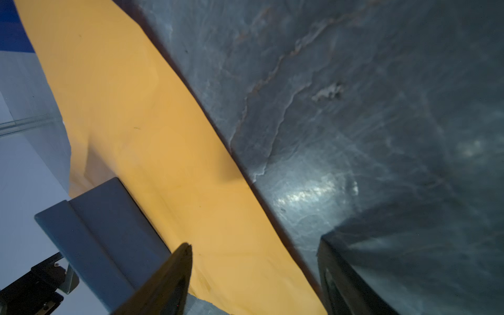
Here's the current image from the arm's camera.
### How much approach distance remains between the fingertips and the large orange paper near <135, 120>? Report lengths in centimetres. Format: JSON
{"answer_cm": 7.5}

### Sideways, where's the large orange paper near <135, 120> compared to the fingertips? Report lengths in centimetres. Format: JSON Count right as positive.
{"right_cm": -9.3}

